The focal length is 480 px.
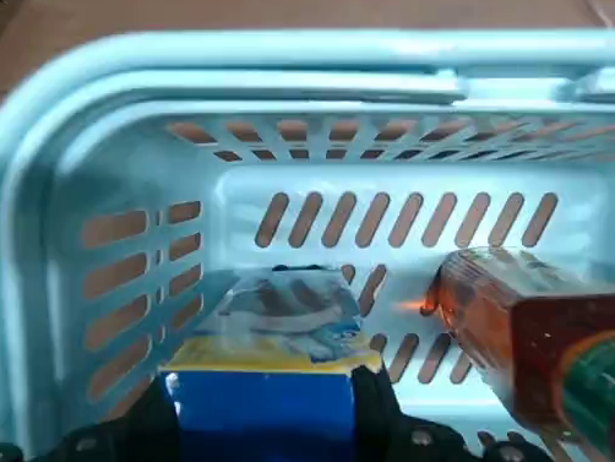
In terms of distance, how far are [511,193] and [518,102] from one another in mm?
180

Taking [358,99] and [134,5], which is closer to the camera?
[358,99]

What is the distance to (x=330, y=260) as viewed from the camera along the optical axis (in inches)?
12.27

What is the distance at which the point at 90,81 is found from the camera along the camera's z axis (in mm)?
128

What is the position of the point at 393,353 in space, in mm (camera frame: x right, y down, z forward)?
(58, 82, 319)

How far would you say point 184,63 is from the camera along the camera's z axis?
12.7cm

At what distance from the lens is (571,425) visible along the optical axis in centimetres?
16.8

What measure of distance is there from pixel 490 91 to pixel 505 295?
0.350 ft

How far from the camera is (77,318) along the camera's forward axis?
16.4cm

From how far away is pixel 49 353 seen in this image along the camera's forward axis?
151mm

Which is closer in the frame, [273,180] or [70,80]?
[70,80]

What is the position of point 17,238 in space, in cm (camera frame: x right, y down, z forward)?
(-8.4, 0.2, 13.6)

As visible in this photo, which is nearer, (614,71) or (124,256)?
(614,71)

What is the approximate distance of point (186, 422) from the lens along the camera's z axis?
0.389 feet

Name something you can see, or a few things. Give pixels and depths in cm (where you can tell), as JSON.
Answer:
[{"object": "Oreo cookies", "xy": [265, 348]}, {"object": "shopping basket", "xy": [277, 49], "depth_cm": 12.6}, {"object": "Oriental Leaf", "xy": [559, 343], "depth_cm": 17.7}]

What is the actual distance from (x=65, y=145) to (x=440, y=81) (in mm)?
110

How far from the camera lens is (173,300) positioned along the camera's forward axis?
249 mm

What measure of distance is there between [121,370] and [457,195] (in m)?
0.221
